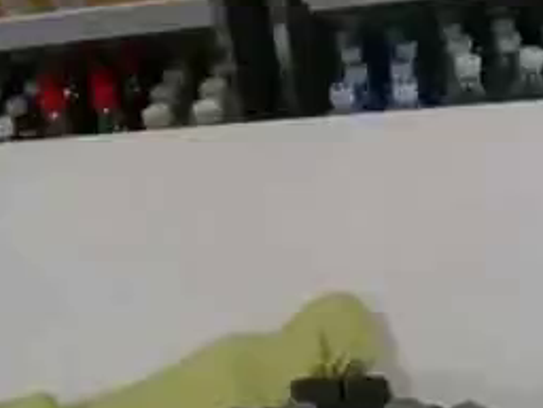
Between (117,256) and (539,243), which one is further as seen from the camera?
(117,256)

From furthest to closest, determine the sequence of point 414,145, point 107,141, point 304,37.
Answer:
point 304,37 → point 107,141 → point 414,145

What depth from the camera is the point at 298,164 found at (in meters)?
0.341

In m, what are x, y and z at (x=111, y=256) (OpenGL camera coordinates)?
(-0.067, -0.022, -0.304)

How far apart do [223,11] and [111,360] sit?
0.617 m

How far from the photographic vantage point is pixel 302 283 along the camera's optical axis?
10.50 inches

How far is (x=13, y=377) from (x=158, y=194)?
0.381 feet

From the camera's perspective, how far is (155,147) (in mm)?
378

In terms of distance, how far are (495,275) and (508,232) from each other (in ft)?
0.089

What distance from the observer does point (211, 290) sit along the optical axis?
273 mm

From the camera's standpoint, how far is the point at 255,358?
0.783 feet

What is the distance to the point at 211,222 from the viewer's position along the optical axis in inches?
12.31

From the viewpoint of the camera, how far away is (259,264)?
0.282m

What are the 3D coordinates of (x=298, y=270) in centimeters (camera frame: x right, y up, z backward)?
(1.1, -2.6, -27.5)

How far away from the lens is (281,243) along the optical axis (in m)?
0.292

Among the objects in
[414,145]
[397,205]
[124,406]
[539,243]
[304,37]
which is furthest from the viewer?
[304,37]

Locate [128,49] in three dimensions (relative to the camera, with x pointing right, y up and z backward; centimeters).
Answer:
(-21.2, 22.8, -108.2)

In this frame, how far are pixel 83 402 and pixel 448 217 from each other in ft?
0.516

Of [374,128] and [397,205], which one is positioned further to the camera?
[374,128]

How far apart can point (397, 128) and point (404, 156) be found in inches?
1.06

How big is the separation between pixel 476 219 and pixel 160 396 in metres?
0.143

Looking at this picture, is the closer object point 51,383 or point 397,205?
point 51,383

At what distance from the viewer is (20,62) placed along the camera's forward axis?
1174mm
